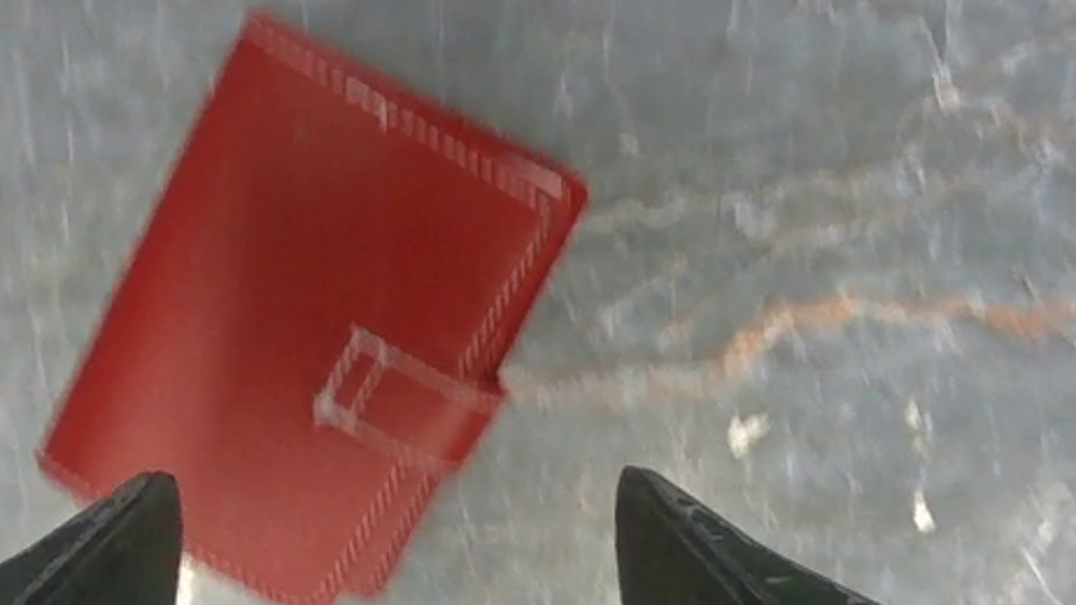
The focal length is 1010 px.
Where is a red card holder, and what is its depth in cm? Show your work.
Location: (359, 226)
Opposite edges: (200, 559), (428, 103)
Apparent size = √((428 - 200)² + (559 - 103)²) = 510 px
Actual size ≈ 10.5 cm
Depth = focal length × actual size / apparent size = 1010 × 10.5 / 510 = 20.8 cm
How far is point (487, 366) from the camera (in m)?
0.208
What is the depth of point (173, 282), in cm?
20.4
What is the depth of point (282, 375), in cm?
20.5
